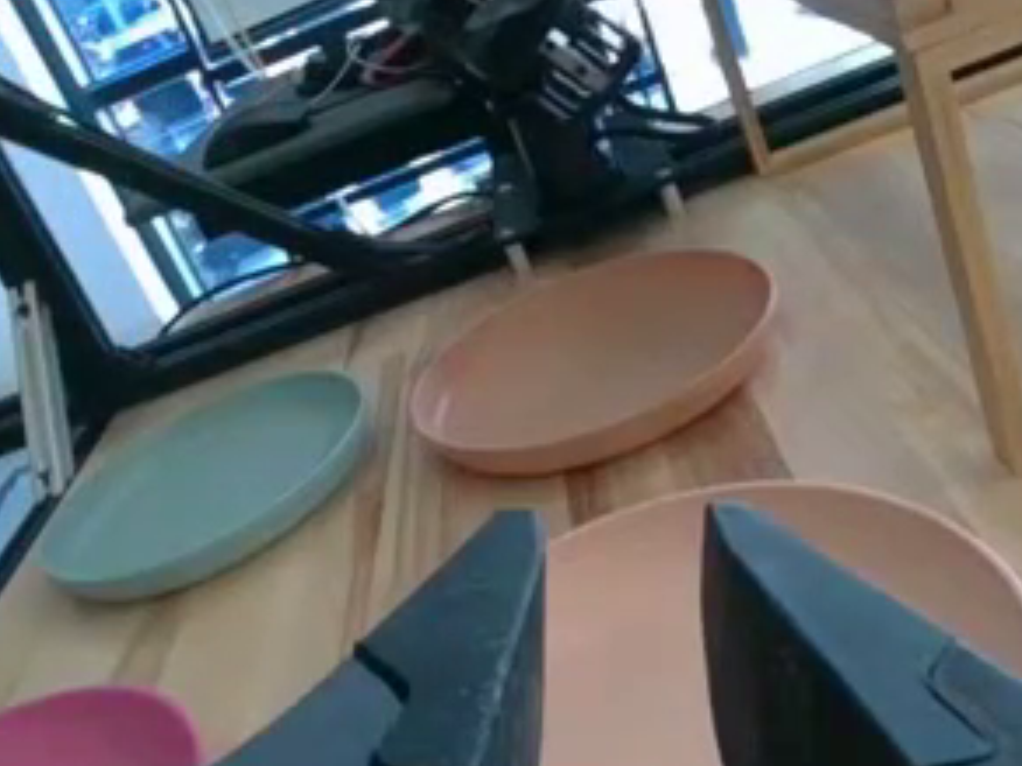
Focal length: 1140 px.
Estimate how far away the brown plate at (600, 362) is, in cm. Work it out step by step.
Real size ~ 18.5 cm
Edge pixels: (420, 430), (774, 297)
Size in pixels = sqrt((774 - 420)**2 + (430 - 297)**2) = 378 px
Distance = focal length * real size / size in pixels = 1140 * 18.5 / 378 = 55.8 cm
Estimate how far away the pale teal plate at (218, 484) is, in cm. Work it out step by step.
Real size ~ 18.2 cm
Edge pixels: (55, 578), (366, 403)
Size in pixels = sqrt((366 - 55)**2 + (578 - 403)**2) = 357 px
Distance = focal length * real size / size in pixels = 1140 * 18.2 / 357 = 58.1 cm
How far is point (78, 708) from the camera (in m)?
0.434
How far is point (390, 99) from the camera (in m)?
1.144
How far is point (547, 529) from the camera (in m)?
0.461
